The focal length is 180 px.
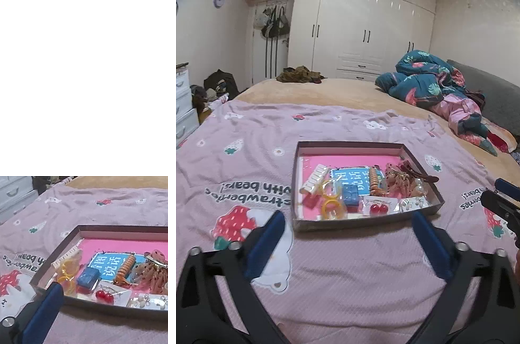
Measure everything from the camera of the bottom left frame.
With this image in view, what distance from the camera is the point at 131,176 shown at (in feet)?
3.082

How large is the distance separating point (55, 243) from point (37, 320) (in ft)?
1.421

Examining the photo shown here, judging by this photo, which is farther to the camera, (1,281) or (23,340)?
(1,281)

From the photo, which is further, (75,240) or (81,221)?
(81,221)

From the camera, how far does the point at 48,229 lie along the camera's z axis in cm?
58.4

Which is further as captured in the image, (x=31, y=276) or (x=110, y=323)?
(x=31, y=276)

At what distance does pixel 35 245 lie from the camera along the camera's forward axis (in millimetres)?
527

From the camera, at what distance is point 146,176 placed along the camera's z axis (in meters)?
0.888

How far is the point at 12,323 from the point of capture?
0.257 ft

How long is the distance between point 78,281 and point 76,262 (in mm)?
43

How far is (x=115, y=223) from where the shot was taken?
0.498 meters

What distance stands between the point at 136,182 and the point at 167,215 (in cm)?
44.6

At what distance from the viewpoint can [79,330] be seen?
0.920ft

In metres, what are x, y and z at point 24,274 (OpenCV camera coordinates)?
(-0.153, 0.039, 0.440)

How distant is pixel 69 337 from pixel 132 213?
1.338ft

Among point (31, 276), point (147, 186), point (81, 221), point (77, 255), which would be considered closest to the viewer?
point (77, 255)

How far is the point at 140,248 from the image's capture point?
15.72 inches

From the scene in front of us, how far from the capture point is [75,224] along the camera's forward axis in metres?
0.568

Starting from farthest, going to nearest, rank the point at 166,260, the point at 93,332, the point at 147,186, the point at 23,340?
the point at 147,186, the point at 166,260, the point at 93,332, the point at 23,340

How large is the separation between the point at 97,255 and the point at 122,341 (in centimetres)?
22.7

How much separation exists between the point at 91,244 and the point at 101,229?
0.047 m

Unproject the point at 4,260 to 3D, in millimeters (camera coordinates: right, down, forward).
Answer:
(-250, 10, 517)

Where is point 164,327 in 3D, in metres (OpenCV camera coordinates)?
(0.115, 0.106, 0.239)
